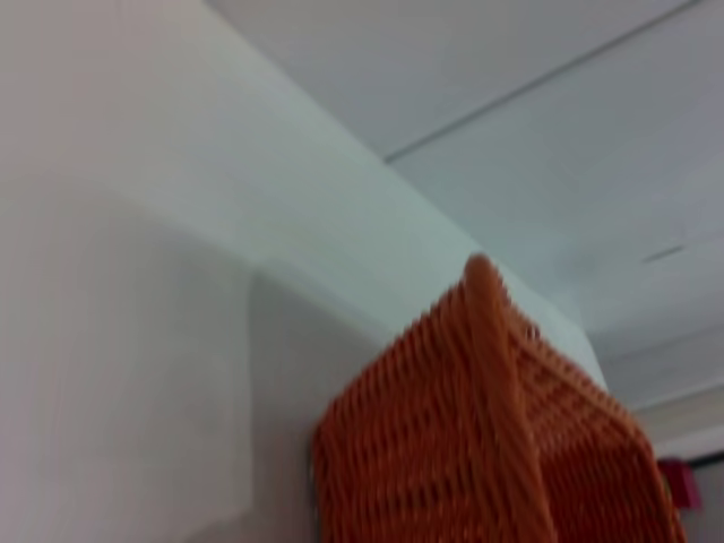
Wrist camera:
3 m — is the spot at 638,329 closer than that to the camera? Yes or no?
Yes.
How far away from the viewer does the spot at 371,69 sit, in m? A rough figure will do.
It's about 0.43 m away.
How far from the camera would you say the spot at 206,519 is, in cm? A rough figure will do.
Somewhere near 22 cm.
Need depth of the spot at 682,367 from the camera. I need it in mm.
It's about 1071 mm away.
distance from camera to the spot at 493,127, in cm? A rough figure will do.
Estimated at 51 cm.
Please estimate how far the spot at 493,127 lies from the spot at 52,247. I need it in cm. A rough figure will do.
Approximately 37 cm.
